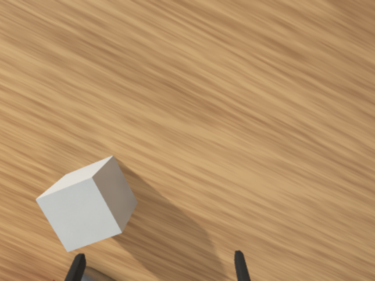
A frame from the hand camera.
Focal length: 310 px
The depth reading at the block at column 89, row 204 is 156 millimetres.
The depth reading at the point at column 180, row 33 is 161 millimetres.
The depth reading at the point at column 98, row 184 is 156 millimetres.
